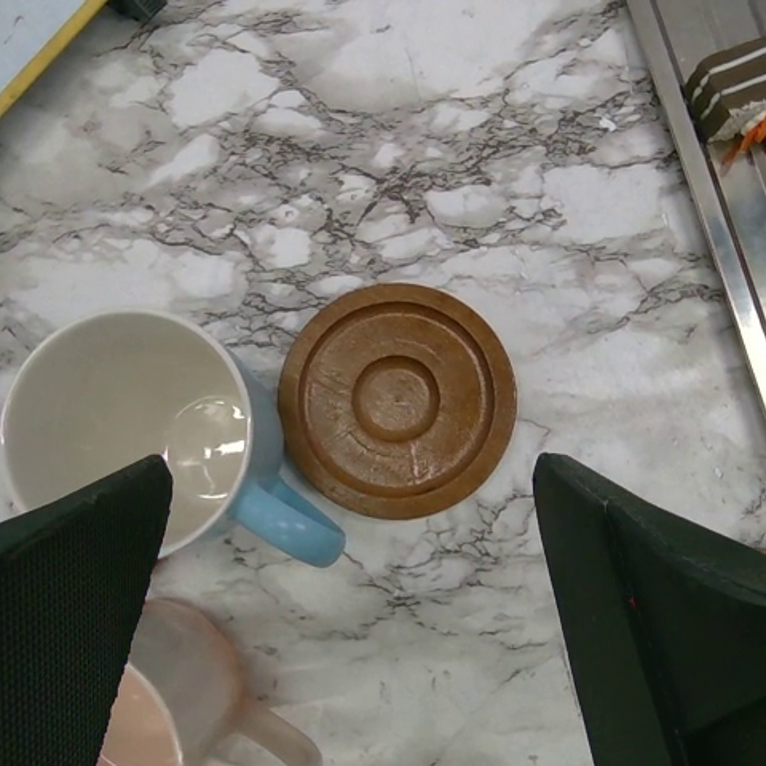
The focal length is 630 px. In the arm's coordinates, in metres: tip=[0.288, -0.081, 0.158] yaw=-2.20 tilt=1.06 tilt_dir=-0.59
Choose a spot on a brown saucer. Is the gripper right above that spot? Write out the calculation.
Brown saucer: pixel (396, 398)
Where the gripper would land: (383, 489)
Error right in the picture ~ 0.006 m
Error up in the picture ~ 0.043 m
Picture right, in the arm's axes = (cos(yaw), sin(yaw)) = (cos(-2.20), sin(-2.20)) = (-0.589, -0.808)
Picture up, in the arm's axes = (-sin(yaw), cos(yaw)) = (0.808, -0.589)
Move = error right * picture right + error up * picture up = 0.006 * (-0.589, -0.808) + 0.043 * (0.808, -0.589) = (0.031, -0.030) m
Goal = tip + move = (0.288, -0.081) + (0.031, -0.030) = (0.319, -0.111) m
Distance to move = sqrt(0.031**2 + (-0.030)**2) = 0.043 m
Lined up (within 0.02 m)? 0.043 >= 0.02, so no
